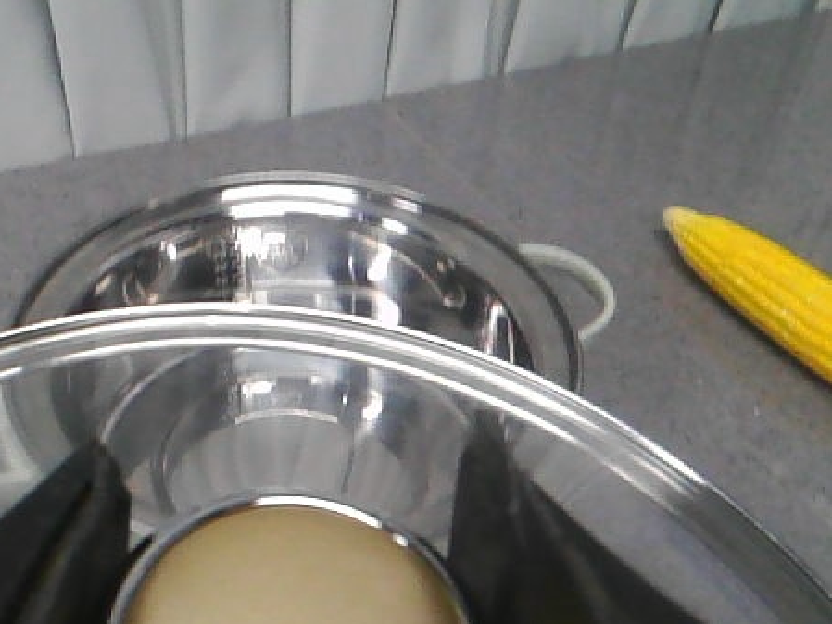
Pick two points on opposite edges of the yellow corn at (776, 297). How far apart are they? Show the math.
True size ≈ 4.8 cm
Endpoints: (758, 325), (801, 261)
Size in pixels = √((801 - 758)² + (325 - 261)²) = 77 px
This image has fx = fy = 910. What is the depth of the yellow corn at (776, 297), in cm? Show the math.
Distance from the camera = focal length × true size / size in pixels = 910 × 4.8 / 77 = 56.7 cm
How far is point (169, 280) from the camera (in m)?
0.45
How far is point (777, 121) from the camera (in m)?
0.81
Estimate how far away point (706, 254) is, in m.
0.60
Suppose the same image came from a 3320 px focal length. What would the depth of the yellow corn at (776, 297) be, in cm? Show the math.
Distance from the camera = focal length × true size / size in pixels = 3320 × 4.8 / 77 = 207.0 cm
